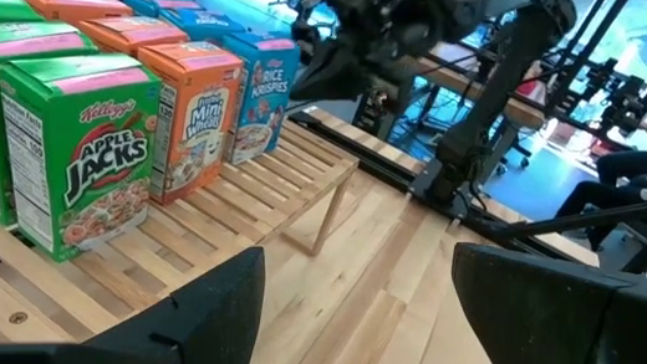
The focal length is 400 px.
Q: Of point (429, 9) and point (181, 106), which has the smaller depth?
A: point (181, 106)
Q: What's the camera's distance to point (256, 152)? Roughly is fine.
A: 445 mm
Q: the depth at point (295, 46)? Roughly is fine.
A: 414 mm
Q: What's the length of the vector from point (307, 121) to point (181, 106)? Roughly is fine.
A: 640 mm
Q: What's the range from the camera to point (27, 116)? Roughly is fine.
A: 206 mm
Q: In this image, which is closer: point (18, 117) or point (307, 121)?
A: point (18, 117)
Q: From point (27, 116), how far is point (429, 9)? Roughly is fine.
A: 423 mm
Q: what is distance between point (18, 117) and point (295, 46)
Roughly is fine.
A: 264 mm
